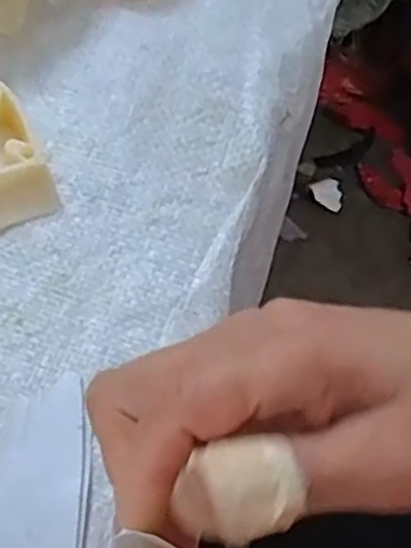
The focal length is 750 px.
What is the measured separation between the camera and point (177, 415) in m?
0.170

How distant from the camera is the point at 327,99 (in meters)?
1.240

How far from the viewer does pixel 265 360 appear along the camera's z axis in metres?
0.174

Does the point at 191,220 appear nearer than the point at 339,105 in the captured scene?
Yes

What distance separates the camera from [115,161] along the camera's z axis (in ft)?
1.043

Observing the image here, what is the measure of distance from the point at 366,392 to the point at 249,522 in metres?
0.041

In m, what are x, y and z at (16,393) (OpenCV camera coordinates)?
(-0.069, 0.044, 0.269)

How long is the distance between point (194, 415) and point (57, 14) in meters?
0.240

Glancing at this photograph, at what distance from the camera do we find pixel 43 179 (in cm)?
29.9

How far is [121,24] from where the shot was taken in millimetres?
349

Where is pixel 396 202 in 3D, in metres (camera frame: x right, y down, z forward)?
(0.283, -0.103, 1.181)

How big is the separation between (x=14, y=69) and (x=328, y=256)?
837mm

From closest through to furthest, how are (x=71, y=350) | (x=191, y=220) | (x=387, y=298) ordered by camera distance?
(x=71, y=350), (x=191, y=220), (x=387, y=298)

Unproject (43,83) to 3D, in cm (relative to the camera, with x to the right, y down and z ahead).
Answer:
(-7.0, -8.1, 33.1)

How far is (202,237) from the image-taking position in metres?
0.307

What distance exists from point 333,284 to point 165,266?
0.826 m

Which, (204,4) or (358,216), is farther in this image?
(358,216)

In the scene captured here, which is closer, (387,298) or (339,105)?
(387,298)

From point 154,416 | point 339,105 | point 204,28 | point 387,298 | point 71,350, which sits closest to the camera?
point 154,416

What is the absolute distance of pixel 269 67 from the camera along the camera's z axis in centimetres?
34.5

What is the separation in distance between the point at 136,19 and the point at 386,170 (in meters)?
0.901

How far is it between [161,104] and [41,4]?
0.076m

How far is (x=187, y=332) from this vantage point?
0.289 metres
